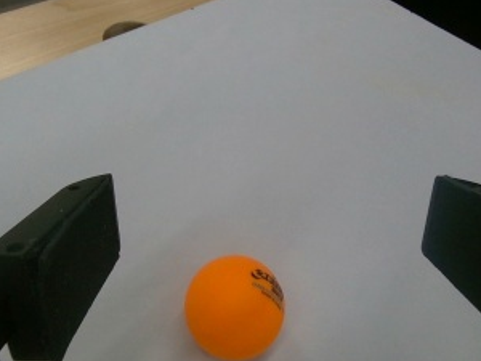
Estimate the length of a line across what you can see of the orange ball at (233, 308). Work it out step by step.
Real span ≈ 3.7 cm
Endpoints: (185, 308), (282, 308)
Apparent span = 282 - 185 = 97 px
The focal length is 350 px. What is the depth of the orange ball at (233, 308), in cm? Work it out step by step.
Depth = focal length × real span / apparent span = 350 × 3.7 / 97 = 13.4 cm
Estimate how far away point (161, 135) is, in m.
0.213
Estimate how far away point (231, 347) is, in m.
0.130
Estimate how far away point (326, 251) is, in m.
0.186
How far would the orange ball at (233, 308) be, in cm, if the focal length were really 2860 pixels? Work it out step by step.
Depth = focal length × real span / apparent span = 2860 × 3.7 / 97 = 109.1 cm
